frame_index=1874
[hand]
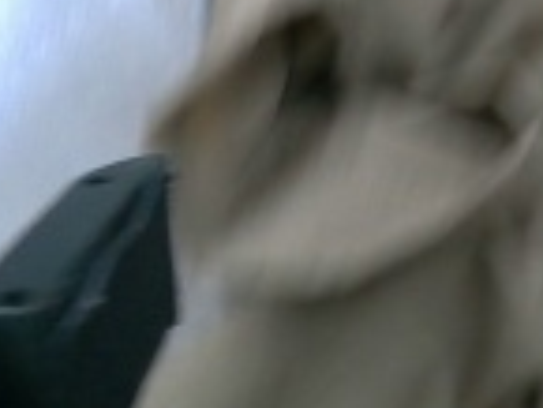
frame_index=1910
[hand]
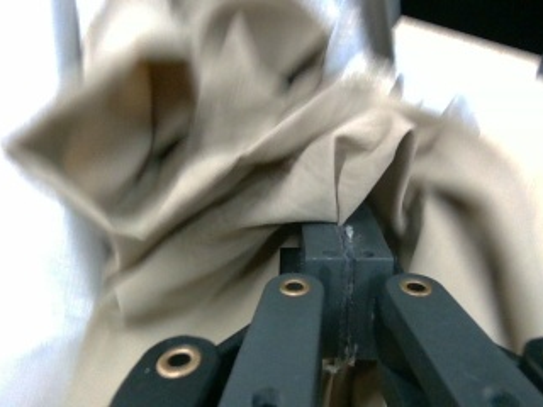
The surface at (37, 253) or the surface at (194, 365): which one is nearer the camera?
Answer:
the surface at (194, 365)
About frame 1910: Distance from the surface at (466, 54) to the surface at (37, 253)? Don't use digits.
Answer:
forty-two centimetres
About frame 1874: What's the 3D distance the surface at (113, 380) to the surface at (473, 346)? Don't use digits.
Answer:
fourteen centimetres
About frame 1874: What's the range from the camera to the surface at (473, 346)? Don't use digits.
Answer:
twenty centimetres
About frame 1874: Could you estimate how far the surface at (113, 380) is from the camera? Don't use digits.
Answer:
eight centimetres
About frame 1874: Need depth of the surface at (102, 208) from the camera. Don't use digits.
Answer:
nine centimetres
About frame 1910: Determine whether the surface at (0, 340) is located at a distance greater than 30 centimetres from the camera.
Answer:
no
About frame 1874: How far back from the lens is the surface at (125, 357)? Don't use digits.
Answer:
nine centimetres
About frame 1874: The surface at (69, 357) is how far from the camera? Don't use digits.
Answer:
seven centimetres
